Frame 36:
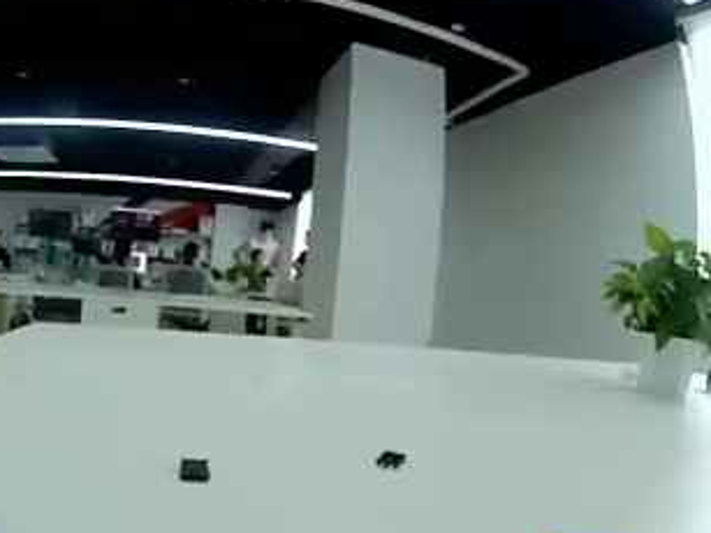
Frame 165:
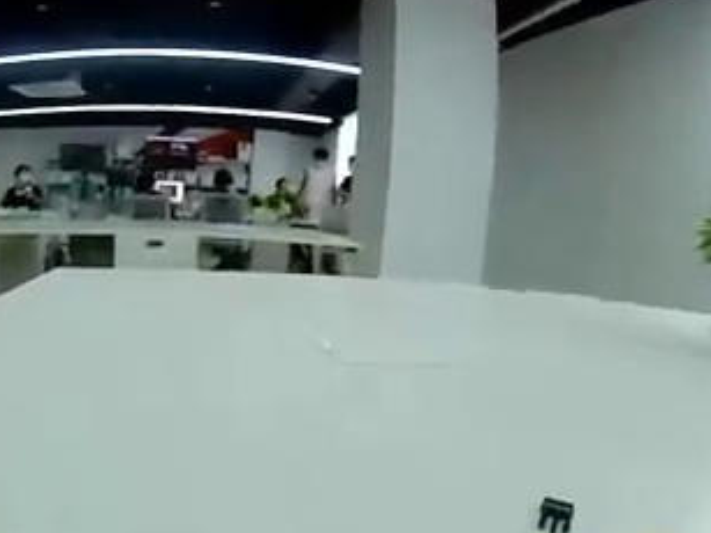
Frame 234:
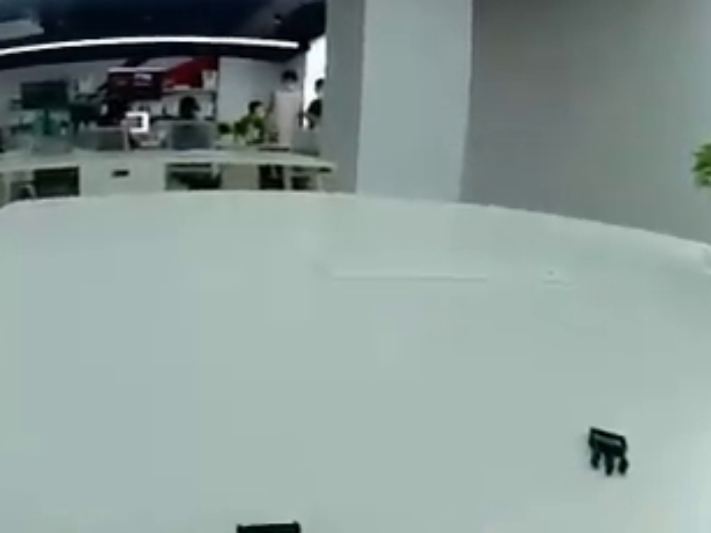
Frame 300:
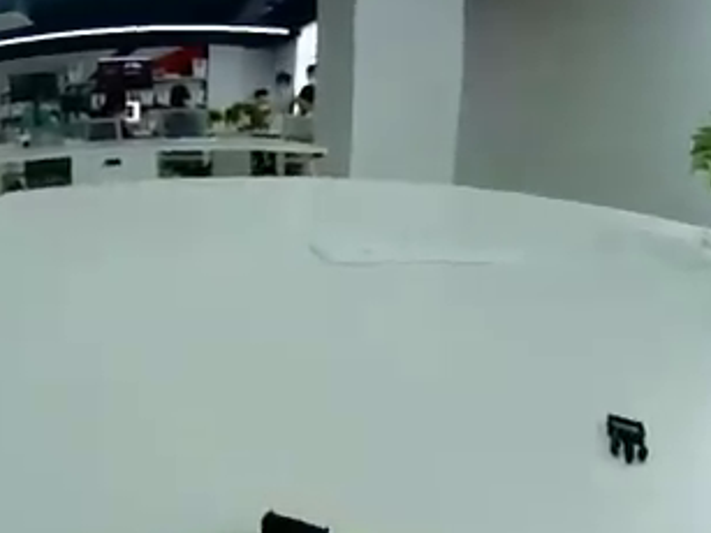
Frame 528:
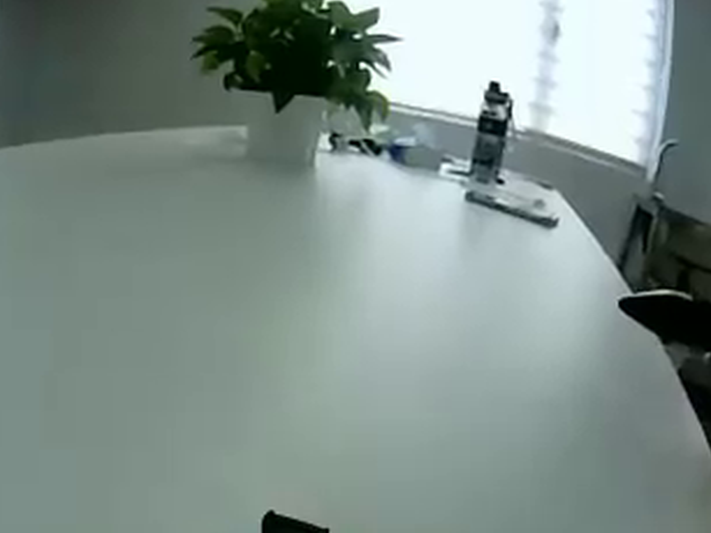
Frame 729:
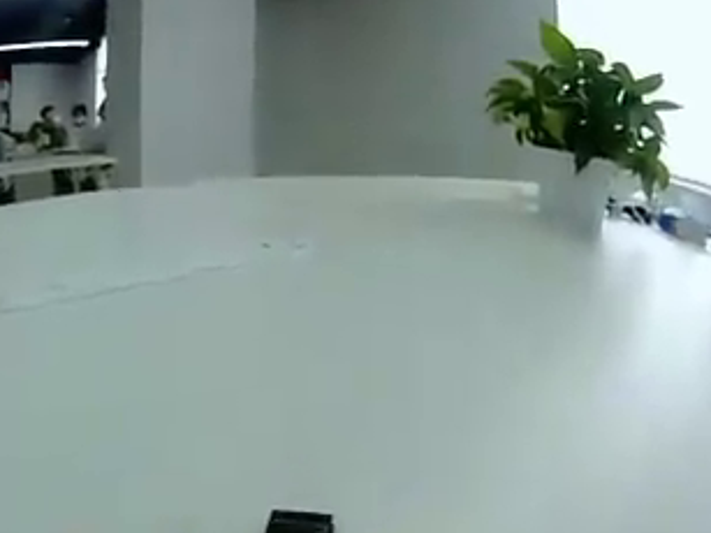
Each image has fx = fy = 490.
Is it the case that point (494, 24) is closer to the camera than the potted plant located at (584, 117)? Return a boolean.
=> false
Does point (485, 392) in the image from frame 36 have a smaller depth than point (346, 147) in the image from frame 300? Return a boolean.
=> true
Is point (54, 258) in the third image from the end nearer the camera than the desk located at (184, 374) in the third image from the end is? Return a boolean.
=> false
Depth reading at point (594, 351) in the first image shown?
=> approximately 260cm
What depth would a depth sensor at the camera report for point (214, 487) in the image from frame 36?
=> approximately 28cm
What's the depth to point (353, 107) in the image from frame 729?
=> approximately 302cm
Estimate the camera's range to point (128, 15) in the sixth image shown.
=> approximately 240cm
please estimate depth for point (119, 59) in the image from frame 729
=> approximately 253cm
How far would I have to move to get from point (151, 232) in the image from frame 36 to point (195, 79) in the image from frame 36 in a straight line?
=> approximately 168cm
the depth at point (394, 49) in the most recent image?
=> approximately 274cm
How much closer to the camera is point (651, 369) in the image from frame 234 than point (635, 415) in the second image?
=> 10cm
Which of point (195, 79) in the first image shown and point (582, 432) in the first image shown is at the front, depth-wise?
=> point (582, 432) in the first image shown
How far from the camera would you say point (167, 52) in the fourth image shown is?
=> approximately 468cm
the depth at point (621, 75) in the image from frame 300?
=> approximately 233cm
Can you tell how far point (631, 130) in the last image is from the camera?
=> approximately 76cm
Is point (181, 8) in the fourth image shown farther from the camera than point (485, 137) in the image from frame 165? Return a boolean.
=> true
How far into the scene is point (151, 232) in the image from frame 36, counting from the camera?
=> approximately 476cm
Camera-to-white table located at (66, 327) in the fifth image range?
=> approximately 22cm
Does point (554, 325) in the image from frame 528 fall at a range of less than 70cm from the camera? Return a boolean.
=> true
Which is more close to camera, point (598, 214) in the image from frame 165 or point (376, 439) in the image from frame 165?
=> point (376, 439) in the image from frame 165
